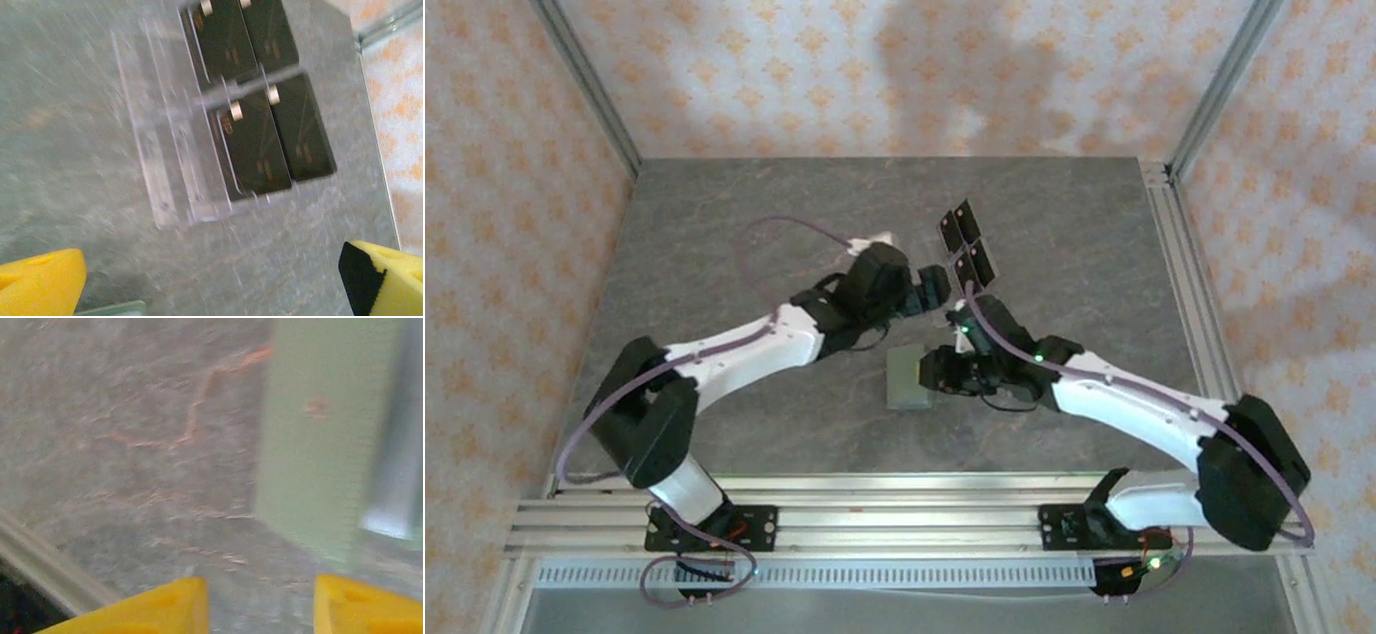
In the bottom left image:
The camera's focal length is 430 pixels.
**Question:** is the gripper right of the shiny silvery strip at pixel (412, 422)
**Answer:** No

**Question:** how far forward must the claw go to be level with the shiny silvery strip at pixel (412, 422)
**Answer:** 8.6 centimetres

